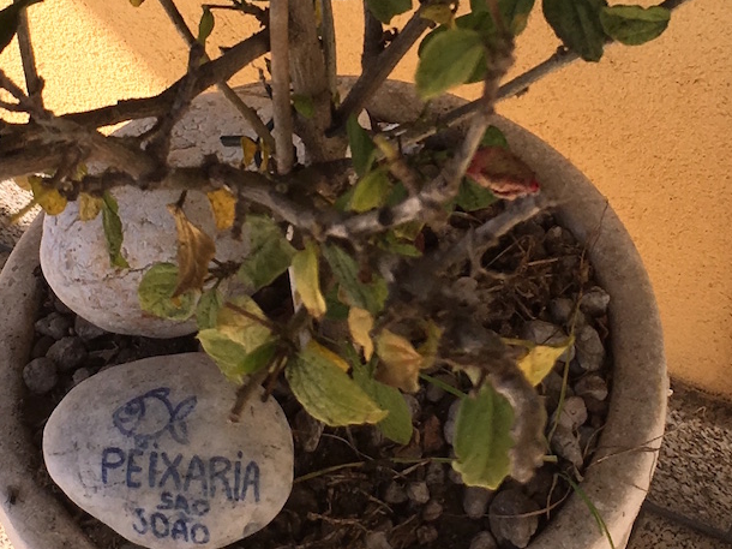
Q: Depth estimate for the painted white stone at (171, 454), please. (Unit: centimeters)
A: It's roughly 147.7 cm from the lens.
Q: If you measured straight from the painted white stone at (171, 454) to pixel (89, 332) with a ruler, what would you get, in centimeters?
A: I'd say 15.5 cm.
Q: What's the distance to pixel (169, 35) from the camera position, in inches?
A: Its depth is about 77.4 in.
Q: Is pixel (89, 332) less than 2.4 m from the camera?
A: yes
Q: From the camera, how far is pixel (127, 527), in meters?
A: 1.479 m from the camera.
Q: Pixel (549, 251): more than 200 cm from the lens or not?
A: no
